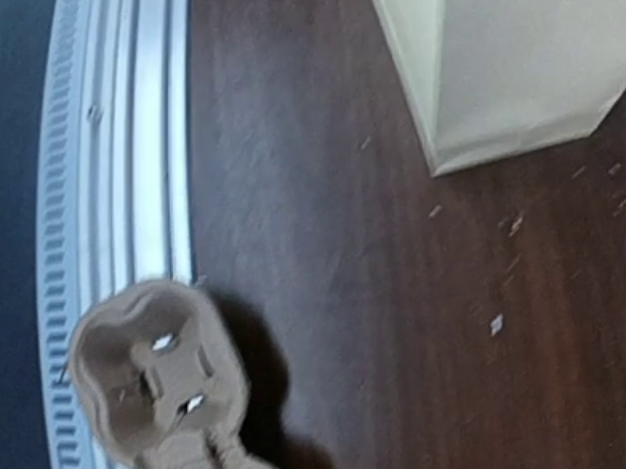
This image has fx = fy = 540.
[request] Nearer to camera: the point at x=561, y=317, or the point at x=450, y=58?
[reply] the point at x=450, y=58
[request] Which one is more in the foreground, the point at x=477, y=226 or the point at x=56, y=119?
[reply] the point at x=477, y=226
[request] How far does the camera sit from the point at x=31, y=276? [centimetres] Roughly is fine.
[reply] about 37 centimeters
[request] The point at x=269, y=111 is how far from the camera? [centimetres] Roughly is fine.
[reply] about 35 centimeters
[request] Give me the depth of the point at x=309, y=135. [centimetres] Roughly is fine.
[reply] about 35 centimeters
[request] What is the true 3D distance from the point at x=561, y=317 to the point at x=477, y=226? [centimetres] Roughly is fine.
[reply] about 7 centimeters
